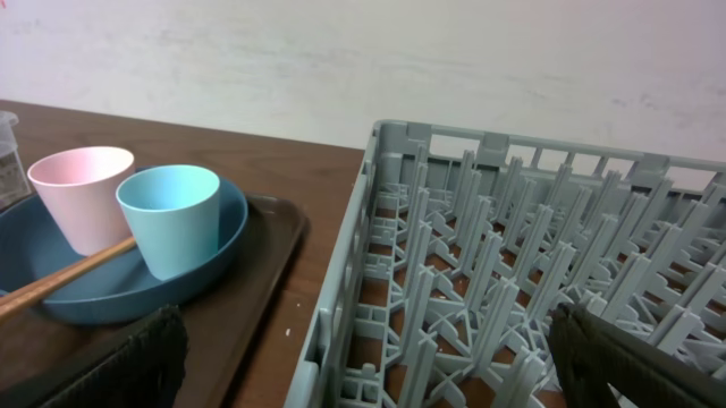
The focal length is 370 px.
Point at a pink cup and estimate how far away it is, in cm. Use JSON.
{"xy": [79, 171], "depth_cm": 33.4}
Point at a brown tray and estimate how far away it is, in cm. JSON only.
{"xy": [222, 315], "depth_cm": 30.0}
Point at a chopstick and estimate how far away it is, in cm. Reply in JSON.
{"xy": [28, 295], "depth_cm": 22.7}
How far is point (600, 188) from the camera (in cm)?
40.4
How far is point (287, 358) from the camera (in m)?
0.274
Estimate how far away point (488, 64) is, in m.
0.531
